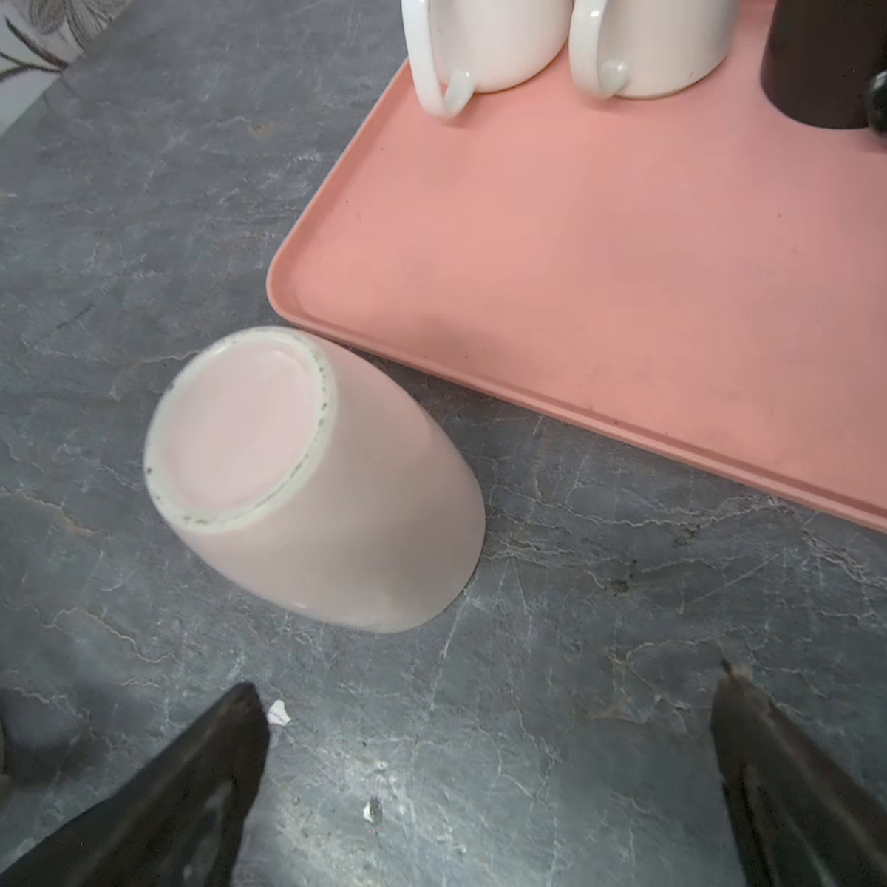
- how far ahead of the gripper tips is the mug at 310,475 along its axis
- Approximately 38 millimetres
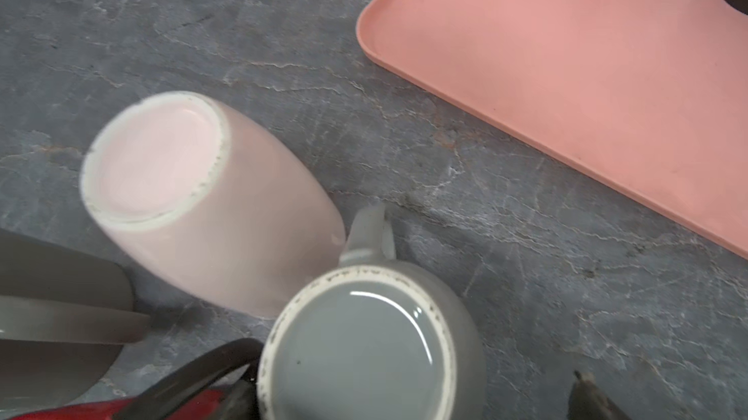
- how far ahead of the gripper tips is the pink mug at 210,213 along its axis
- Approximately 42 millimetres
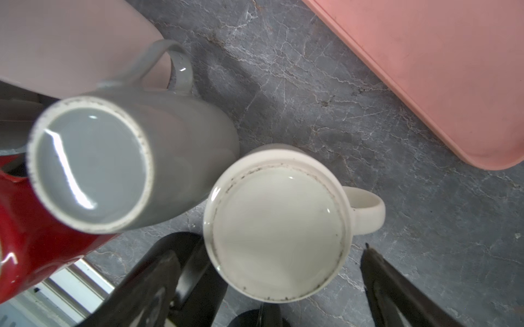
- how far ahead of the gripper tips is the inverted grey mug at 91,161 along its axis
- Approximately 6 millimetres
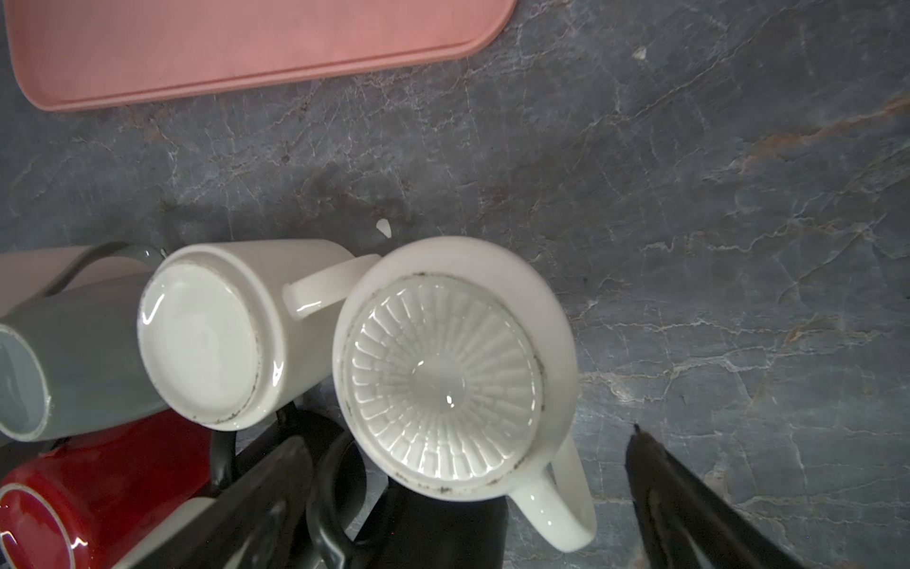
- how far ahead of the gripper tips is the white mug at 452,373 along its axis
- Approximately 16 millimetres
